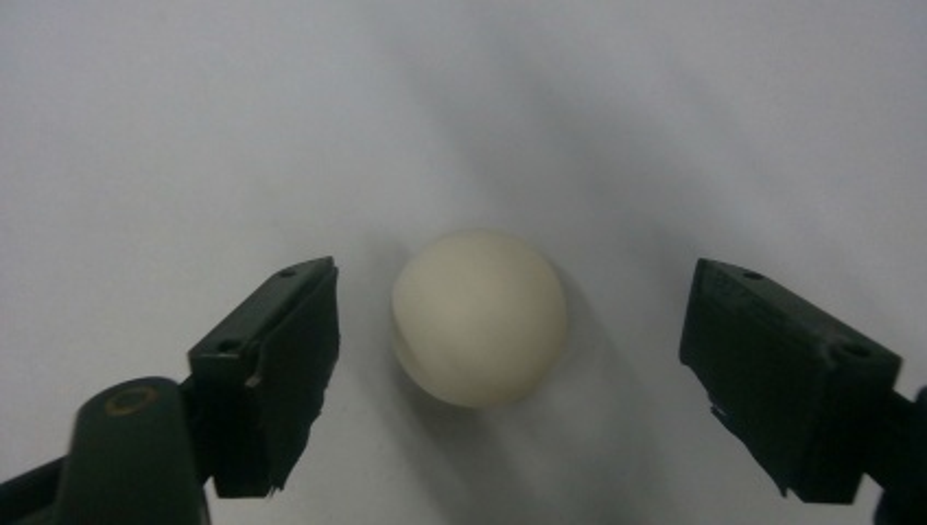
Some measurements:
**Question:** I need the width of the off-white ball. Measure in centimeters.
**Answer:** 3.6

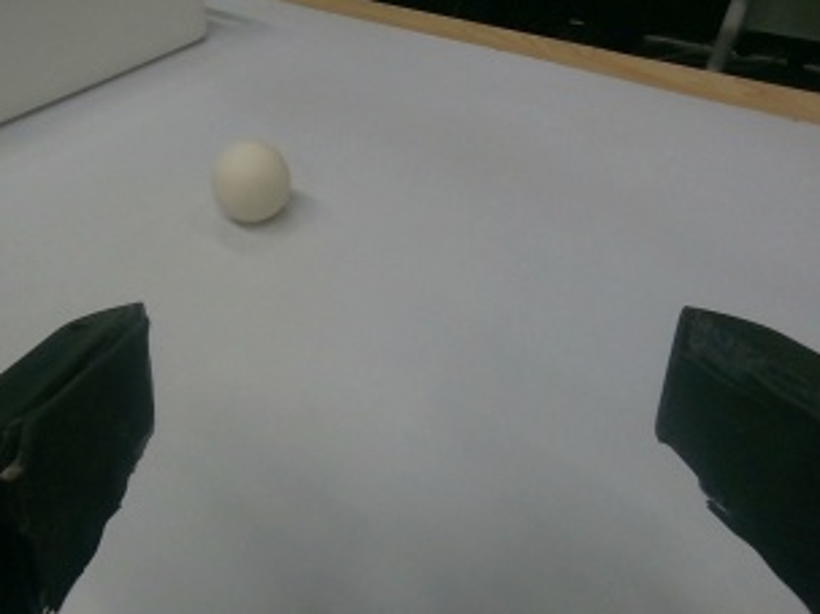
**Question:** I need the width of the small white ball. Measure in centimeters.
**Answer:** 3.5

